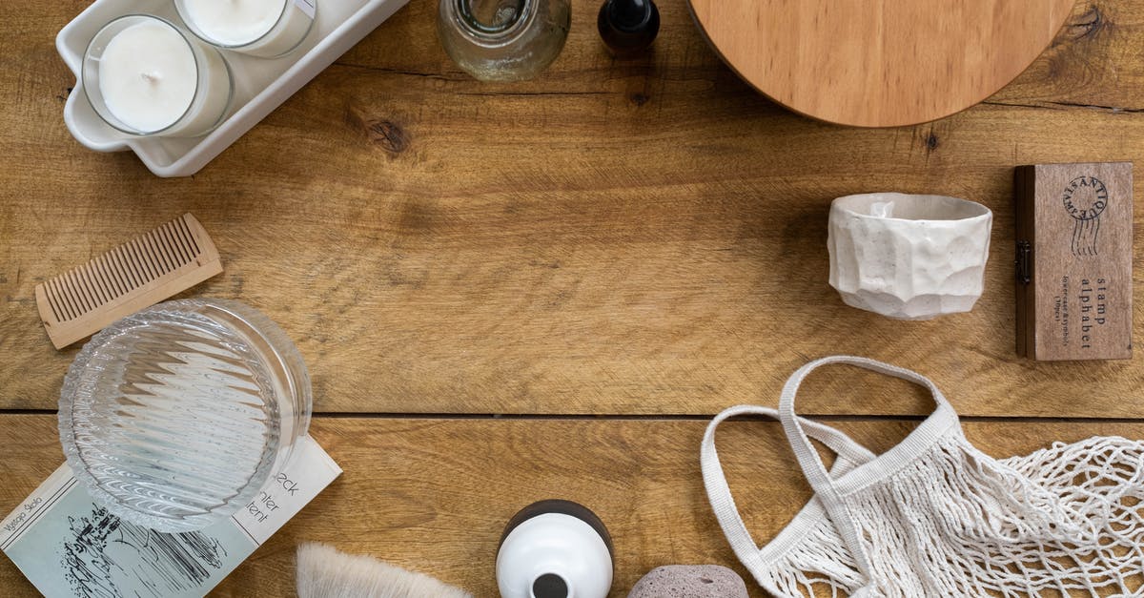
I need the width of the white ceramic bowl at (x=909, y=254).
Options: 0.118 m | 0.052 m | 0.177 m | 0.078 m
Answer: 0.078 m
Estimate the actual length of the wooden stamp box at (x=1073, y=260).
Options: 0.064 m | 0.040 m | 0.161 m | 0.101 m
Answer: 0.101 m
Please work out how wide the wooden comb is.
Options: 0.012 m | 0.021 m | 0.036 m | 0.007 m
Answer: 0.036 m
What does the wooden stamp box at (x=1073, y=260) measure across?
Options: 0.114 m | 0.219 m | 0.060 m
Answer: 0.060 m
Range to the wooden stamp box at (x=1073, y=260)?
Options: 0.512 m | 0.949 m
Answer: 0.512 m
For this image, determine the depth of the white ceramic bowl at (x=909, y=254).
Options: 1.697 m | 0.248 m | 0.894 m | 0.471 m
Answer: 0.471 m
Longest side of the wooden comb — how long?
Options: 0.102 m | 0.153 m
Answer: 0.102 m
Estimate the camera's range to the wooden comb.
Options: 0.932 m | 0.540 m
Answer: 0.540 m
